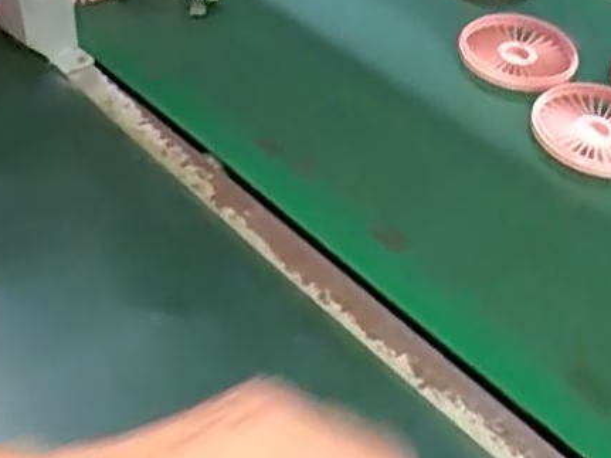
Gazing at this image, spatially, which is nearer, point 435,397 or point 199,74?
point 435,397

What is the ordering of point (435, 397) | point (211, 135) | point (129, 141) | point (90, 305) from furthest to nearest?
point (211, 135)
point (129, 141)
point (90, 305)
point (435, 397)

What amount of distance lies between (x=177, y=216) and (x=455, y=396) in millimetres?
188

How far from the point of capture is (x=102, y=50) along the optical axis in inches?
25.36

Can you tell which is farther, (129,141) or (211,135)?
(211,135)

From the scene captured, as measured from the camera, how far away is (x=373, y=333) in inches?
17.59

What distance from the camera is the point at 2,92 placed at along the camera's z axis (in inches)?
21.95

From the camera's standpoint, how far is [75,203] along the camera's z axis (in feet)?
1.630

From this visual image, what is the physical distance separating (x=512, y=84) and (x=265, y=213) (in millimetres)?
218

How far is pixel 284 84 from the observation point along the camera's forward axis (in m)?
0.595

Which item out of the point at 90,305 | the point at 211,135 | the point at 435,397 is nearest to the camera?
the point at 435,397

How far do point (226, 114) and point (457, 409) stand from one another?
29.2 centimetres

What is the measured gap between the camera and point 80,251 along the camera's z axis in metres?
0.483

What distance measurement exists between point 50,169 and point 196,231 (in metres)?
0.100

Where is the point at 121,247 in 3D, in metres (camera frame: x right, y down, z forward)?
(-0.107, 0.010, 0.488)

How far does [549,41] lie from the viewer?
2.057 feet

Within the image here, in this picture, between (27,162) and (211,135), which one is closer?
(27,162)

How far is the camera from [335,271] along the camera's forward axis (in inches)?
18.79

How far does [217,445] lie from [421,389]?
19.9cm

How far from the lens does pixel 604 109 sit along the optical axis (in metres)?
0.576

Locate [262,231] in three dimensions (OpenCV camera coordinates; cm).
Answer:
(-2.5, 0.1, 49.1)

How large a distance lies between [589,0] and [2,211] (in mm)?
493

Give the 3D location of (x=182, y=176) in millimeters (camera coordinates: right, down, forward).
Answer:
(-76, -32, 513)
